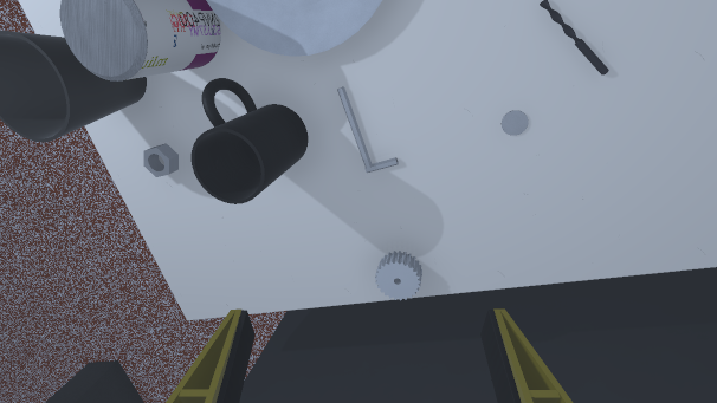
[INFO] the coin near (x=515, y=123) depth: 36 cm
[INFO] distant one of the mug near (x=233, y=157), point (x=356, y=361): point (x=356, y=361)
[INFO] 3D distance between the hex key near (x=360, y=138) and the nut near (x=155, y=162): 24 cm
